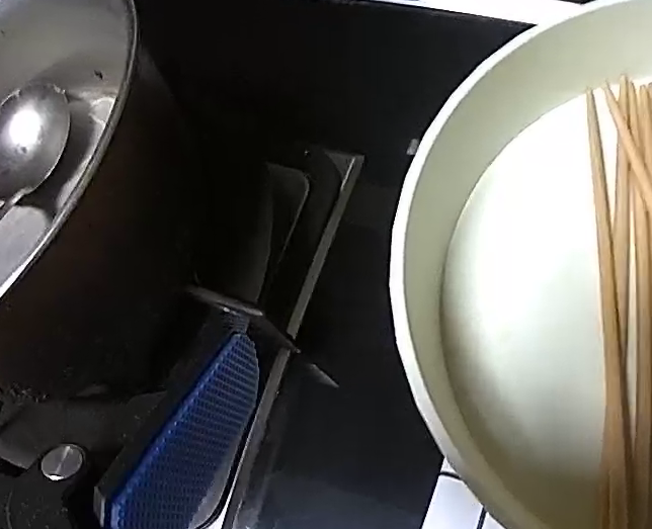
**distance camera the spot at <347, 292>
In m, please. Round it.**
0.32 m

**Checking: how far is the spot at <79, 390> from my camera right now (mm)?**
268 mm

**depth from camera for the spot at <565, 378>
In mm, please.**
247 mm

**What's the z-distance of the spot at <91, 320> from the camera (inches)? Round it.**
9 in

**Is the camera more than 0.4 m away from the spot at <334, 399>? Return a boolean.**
false

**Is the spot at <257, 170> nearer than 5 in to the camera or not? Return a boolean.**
false

